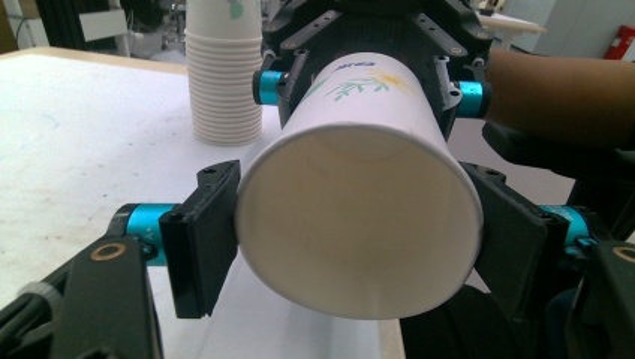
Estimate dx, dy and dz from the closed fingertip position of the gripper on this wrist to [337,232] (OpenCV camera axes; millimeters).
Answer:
(-5, 6, -32)

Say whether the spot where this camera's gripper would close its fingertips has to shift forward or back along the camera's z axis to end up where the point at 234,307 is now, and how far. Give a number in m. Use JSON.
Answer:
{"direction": "forward", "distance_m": 0.065}

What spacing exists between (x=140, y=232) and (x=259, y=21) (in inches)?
10.44

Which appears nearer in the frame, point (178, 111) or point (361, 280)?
point (361, 280)

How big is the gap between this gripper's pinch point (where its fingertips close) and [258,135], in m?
0.25

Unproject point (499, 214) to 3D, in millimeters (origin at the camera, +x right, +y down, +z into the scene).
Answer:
(43, 8, 77)

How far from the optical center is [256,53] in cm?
29.7

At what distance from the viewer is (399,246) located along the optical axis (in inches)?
3.20

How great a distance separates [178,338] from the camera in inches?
6.29

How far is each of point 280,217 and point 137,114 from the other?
35.3 cm

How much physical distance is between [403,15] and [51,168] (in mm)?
287

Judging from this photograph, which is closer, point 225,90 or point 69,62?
point 225,90

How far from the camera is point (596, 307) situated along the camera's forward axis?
0.197ft

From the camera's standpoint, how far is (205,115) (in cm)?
31.2

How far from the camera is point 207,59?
284 millimetres

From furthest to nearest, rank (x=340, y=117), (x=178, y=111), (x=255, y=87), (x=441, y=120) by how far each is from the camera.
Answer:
(x=178, y=111) > (x=255, y=87) > (x=441, y=120) > (x=340, y=117)

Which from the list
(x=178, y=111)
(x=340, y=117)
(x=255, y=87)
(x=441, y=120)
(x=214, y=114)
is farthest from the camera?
(x=178, y=111)

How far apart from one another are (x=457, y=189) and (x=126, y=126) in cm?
35.5

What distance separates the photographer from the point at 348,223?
8.0 cm

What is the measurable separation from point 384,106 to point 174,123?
0.33m

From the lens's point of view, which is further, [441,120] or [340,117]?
[441,120]

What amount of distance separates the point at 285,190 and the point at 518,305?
2.31 inches

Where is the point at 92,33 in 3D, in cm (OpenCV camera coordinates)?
(-144.9, -93.5, 206.7)

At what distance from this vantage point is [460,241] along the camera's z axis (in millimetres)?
77

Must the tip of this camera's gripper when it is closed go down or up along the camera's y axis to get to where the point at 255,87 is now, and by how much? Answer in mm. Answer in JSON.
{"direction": "up", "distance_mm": 49}

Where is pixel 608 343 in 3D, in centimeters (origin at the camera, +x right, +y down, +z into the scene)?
(5.4, 3.1, 6.1)

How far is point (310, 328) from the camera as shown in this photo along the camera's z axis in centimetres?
17.4
